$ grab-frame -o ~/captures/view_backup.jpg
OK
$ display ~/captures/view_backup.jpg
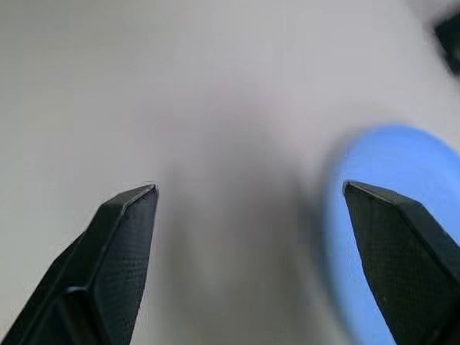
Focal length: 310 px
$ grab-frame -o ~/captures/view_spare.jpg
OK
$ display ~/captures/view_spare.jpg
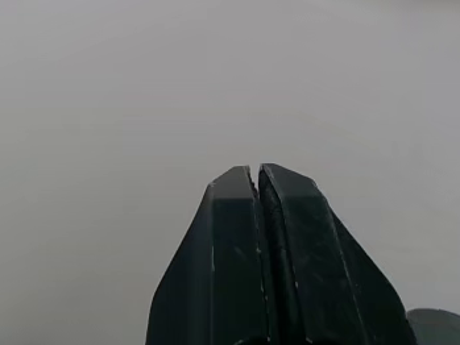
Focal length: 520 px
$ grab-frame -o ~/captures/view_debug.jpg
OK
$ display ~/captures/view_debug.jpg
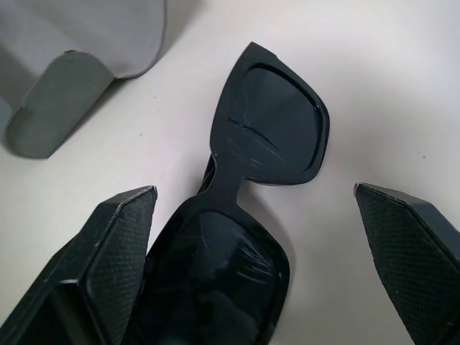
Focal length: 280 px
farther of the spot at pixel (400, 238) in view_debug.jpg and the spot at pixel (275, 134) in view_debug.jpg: the spot at pixel (275, 134) in view_debug.jpg
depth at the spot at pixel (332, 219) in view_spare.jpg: 0.08 m
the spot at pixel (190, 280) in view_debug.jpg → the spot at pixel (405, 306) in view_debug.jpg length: 0.06 m
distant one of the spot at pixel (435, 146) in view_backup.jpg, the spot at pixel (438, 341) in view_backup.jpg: the spot at pixel (435, 146) in view_backup.jpg
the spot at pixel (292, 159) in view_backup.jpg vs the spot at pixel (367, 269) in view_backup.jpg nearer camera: the spot at pixel (367, 269) in view_backup.jpg
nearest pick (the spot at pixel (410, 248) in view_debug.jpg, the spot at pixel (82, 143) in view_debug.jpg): the spot at pixel (410, 248) in view_debug.jpg
